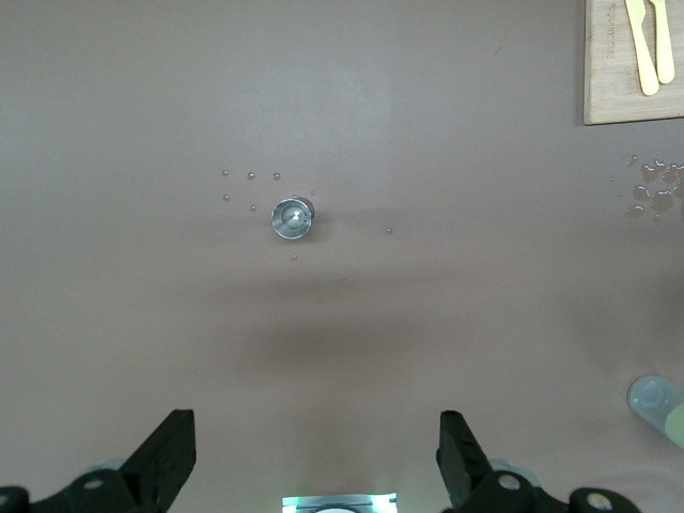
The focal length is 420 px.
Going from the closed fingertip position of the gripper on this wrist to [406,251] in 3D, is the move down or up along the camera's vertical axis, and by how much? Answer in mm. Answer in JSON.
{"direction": "up", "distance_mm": 77}

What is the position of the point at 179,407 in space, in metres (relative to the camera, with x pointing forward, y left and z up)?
(0.664, 0.269, -0.237)

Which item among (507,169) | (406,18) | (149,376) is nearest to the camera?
(406,18)

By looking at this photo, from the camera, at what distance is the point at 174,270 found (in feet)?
2.04

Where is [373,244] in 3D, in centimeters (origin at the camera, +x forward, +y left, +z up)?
(62.4, -4.1, 2.5)

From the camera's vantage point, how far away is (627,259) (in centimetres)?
63.9

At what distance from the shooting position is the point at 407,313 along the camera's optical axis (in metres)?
0.65

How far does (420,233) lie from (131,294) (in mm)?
448

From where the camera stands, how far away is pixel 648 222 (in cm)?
62.8

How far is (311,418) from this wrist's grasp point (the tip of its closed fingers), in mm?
548

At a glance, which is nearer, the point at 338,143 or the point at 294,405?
the point at 338,143

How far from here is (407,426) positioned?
2.241 feet

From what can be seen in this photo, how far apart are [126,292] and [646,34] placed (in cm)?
82.2

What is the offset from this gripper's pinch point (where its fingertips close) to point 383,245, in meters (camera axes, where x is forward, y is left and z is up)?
(0.460, -0.066, 0.086)

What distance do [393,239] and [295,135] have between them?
20.9cm

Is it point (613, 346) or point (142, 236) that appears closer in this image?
point (142, 236)

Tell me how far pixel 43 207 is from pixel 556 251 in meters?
0.77

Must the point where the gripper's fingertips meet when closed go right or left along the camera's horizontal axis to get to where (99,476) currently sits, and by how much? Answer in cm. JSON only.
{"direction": "left", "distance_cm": 5.2}

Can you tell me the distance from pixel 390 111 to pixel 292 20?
0.18m

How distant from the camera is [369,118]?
0.59 m

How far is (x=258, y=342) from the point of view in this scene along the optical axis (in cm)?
64.8

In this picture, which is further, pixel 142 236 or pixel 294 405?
pixel 294 405

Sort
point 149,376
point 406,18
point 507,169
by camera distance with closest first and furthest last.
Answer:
1. point 406,18
2. point 507,169
3. point 149,376

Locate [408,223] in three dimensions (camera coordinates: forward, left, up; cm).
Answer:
(61.9, -9.4, 5.6)

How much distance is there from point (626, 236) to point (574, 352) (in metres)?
0.20

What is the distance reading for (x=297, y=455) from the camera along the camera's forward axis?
687 millimetres

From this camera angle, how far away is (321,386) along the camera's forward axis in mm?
664
